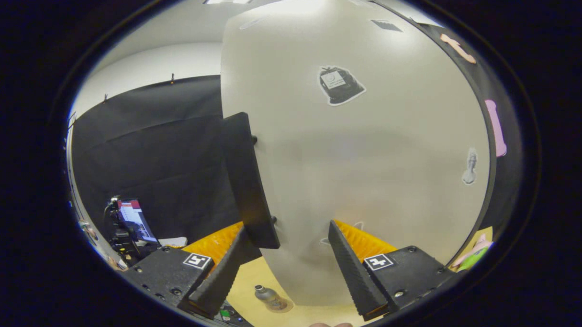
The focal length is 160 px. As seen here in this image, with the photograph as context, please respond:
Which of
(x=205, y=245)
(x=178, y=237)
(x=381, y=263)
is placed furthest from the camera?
(x=178, y=237)

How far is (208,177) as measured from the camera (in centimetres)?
81.7

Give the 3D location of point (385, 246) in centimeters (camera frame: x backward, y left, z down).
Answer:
(-8.4, -7.1, 7.1)

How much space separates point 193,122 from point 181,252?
39.97 inches

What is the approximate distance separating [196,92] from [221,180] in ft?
2.33

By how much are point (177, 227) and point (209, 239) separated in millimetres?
1046

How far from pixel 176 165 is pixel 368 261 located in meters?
1.11

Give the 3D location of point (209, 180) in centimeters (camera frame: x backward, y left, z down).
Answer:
(-81.7, 47.9, 11.3)

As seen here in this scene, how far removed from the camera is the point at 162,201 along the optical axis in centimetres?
71.6

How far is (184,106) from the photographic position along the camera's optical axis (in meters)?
0.82

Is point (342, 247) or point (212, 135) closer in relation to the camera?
point (342, 247)

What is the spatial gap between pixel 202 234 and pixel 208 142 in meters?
0.72

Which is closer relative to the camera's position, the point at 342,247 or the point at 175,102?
the point at 342,247

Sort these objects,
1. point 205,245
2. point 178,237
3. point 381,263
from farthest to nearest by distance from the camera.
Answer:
point 178,237 → point 205,245 → point 381,263

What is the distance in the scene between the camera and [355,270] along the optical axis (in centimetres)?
6.7

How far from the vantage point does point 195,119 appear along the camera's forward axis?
0.82m

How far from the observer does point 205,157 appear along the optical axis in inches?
32.33

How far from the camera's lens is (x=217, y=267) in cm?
6.6

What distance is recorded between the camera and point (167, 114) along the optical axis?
0.79 m

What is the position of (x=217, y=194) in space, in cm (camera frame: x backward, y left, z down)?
(-81.0, 42.8, 20.4)

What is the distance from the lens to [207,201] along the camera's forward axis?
32.47 inches

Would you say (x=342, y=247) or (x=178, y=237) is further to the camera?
(x=178, y=237)

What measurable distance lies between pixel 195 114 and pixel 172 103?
258mm
